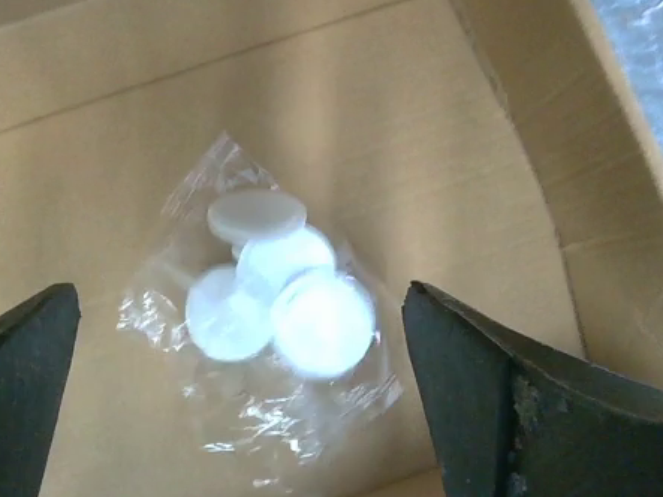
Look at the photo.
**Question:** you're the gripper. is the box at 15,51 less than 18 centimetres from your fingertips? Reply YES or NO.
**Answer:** YES

